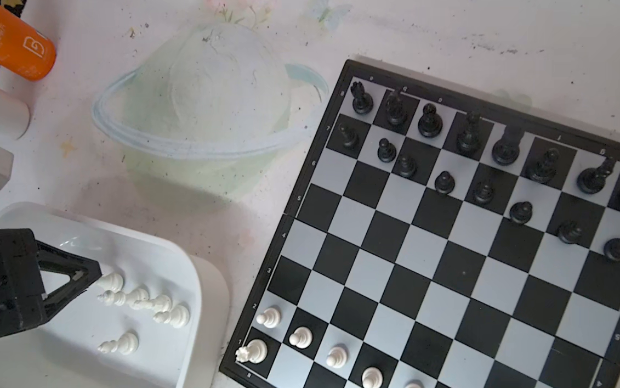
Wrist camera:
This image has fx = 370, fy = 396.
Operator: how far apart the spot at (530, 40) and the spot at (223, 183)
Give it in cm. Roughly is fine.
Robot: 30
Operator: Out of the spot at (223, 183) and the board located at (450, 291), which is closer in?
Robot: board located at (450, 291)
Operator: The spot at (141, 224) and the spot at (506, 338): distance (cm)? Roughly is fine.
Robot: 36
